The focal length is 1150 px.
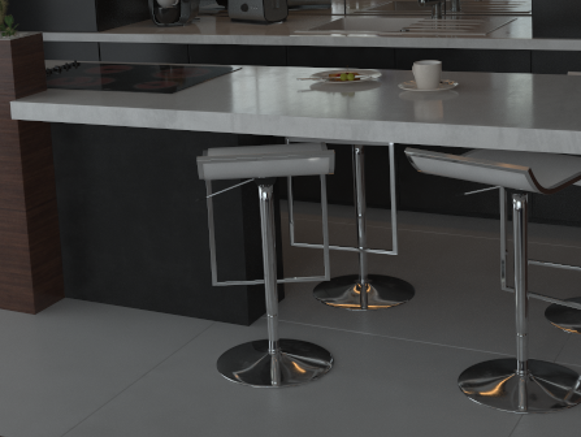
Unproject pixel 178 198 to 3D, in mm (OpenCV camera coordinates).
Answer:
(-370, -67, 3807)

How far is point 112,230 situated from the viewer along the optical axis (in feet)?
13.0

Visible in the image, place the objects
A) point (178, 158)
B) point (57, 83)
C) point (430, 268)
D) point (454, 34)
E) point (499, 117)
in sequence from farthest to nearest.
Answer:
point (454, 34) > point (430, 268) > point (57, 83) > point (178, 158) > point (499, 117)

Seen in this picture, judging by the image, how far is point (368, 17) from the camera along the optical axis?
535 centimetres

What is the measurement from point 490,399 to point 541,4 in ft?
6.01

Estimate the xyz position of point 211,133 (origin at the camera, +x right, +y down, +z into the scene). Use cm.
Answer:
(-25, -27, 368)

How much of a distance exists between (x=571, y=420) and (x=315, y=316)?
3.29ft

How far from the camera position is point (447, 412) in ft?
10.5

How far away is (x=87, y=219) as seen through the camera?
3997mm

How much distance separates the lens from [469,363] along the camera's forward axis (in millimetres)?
3507

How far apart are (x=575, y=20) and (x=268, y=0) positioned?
1482 millimetres

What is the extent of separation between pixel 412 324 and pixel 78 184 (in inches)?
48.2

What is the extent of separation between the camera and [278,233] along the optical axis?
3.98 meters

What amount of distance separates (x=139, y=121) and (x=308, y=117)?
1.90 feet

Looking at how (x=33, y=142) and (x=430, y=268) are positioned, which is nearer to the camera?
(x=33, y=142)

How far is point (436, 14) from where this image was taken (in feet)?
17.0

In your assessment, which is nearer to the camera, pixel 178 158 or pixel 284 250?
pixel 178 158

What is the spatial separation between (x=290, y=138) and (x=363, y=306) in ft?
2.03

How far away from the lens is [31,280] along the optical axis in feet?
13.0

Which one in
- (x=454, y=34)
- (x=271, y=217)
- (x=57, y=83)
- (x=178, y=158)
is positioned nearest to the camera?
(x=271, y=217)

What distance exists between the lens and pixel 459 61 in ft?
15.3

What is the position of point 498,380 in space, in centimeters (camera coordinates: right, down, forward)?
(57, 44, 334)

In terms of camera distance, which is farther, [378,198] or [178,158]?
[378,198]
